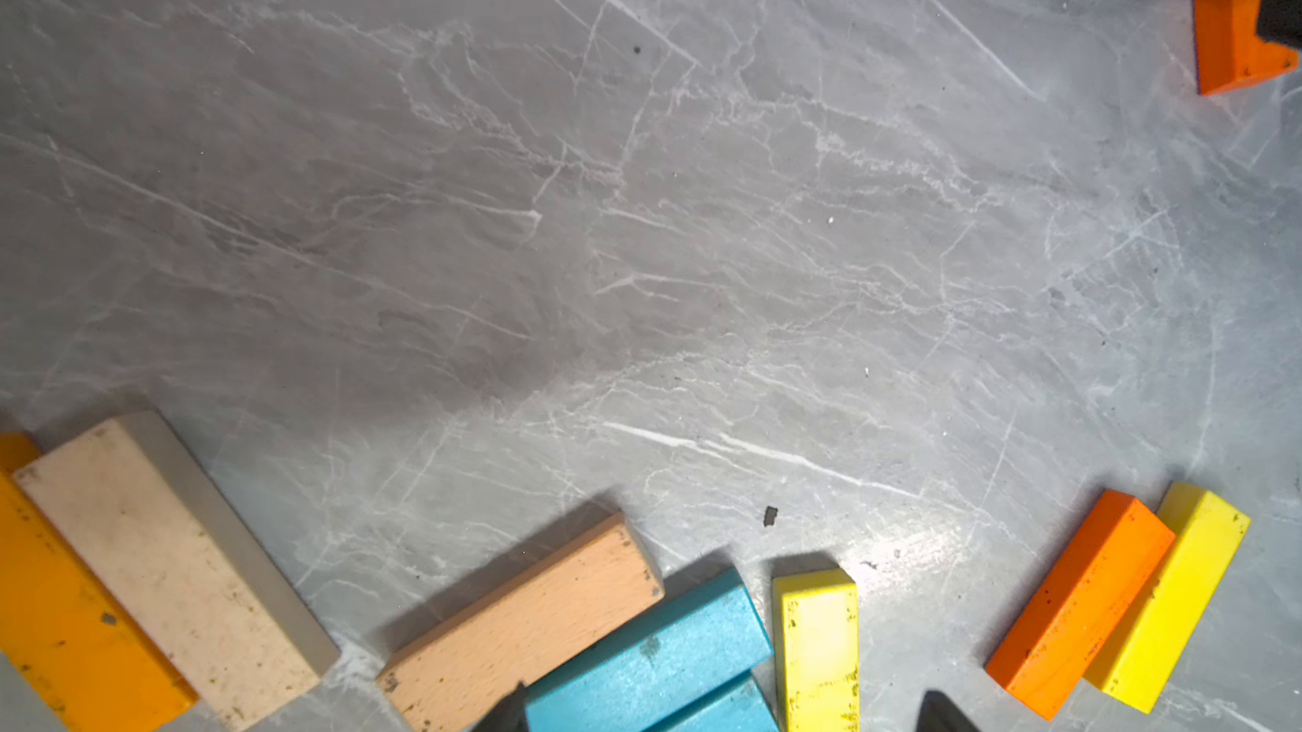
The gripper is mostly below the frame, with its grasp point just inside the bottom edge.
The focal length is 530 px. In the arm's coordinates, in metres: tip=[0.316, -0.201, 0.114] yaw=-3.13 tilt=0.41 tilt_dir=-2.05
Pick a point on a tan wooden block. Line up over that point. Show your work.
Tan wooden block: pixel (125, 494)
Where the gripper would land: (673, 539)
Error right in the picture ~ -0.152 m
Error up in the picture ~ 0.027 m
Picture right, in the arm's axes = (cos(yaw), sin(yaw)) = (cos(-3.13), sin(-3.13)) = (-1.000, -0.012)
Picture up, in the arm's axes = (-sin(yaw), cos(yaw)) = (0.012, -1.000)
Move = error right * picture right + error up * picture up = -0.152 * (-1.000, -0.012) + 0.027 * (0.012, -1.000) = (0.152, -0.025) m
Target = tip + move = (0.316, -0.201) + (0.152, -0.025) = (0.468, -0.226) m
Length of the move = sqrt(0.152**2 + (-0.025)**2) = 0.154 m
Lined up already (within 0.02 m)? 0.154 >= 0.02, so no
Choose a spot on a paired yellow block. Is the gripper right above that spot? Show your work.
Paired yellow block: pixel (110, 701)
Where the gripper would land: (673, 539)
Error right in the picture ~ -0.163 m
Error up in the picture ~ -0.030 m
Picture right, in the arm's axes = (cos(yaw), sin(yaw)) = (cos(-3.13), sin(-3.13)) = (-1.000, -0.012)
Picture up, in the arm's axes = (-sin(yaw), cos(yaw)) = (0.012, -1.000)
Move = error right * picture right + error up * picture up = -0.163 * (-1.000, -0.012) + (-0.030) * (0.012, -1.000) = (0.163, 0.032) m
Target = tip + move = (0.316, -0.201) + (0.163, 0.032) = (0.479, -0.169) m
Length of the move = sqrt(0.163**2 + 0.032**2) = 0.166 m
Lined up (within 0.02 m)? 0.166 >= 0.02, so no
